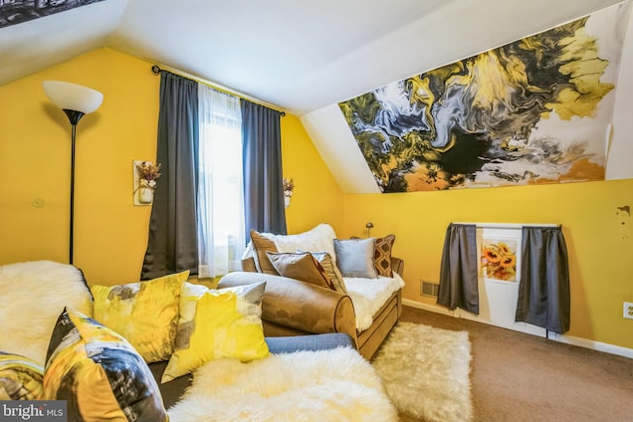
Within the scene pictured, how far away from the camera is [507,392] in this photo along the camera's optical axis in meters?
1.69

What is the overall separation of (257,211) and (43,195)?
1.45 meters

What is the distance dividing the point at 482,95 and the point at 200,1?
6.98 ft

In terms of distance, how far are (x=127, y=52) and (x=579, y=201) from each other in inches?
152

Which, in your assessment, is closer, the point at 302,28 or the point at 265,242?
the point at 302,28

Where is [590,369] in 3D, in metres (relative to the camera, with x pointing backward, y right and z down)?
(-1.95, 2.05, 1.19)

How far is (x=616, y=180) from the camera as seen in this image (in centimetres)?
219

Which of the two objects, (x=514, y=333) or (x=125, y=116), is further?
(x=514, y=333)

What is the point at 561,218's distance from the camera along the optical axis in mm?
2423

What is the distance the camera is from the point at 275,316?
155cm

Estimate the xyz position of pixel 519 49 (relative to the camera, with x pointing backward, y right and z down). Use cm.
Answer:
(-178, 138, -111)

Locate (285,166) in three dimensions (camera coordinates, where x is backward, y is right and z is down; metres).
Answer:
(-3.00, -0.36, -0.51)

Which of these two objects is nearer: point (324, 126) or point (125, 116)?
point (125, 116)

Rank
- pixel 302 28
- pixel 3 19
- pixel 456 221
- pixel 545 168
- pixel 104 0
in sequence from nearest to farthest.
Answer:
pixel 3 19 → pixel 104 0 → pixel 302 28 → pixel 545 168 → pixel 456 221

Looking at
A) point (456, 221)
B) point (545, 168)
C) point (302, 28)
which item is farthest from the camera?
point (456, 221)

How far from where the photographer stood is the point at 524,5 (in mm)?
1450

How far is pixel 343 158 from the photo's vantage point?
3392 mm

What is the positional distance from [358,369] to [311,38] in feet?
6.25

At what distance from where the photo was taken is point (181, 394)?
0.99 meters

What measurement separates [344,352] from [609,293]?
8.53 ft

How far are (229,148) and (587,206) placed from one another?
3243 mm

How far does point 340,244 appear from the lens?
2802mm

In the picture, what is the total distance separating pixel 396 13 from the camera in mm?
1524
